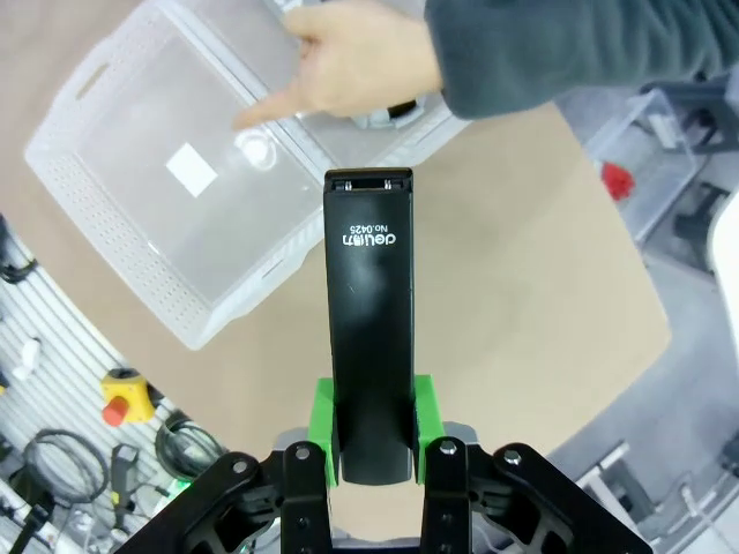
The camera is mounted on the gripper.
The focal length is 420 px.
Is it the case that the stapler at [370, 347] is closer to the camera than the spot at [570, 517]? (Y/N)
N

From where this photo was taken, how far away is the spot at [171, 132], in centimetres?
39.2 centimetres

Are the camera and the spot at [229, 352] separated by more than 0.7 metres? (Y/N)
N

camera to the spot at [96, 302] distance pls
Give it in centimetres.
43.9 centimetres

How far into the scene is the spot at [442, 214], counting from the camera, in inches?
17.8 inches

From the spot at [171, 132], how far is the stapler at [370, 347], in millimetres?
386 millimetres

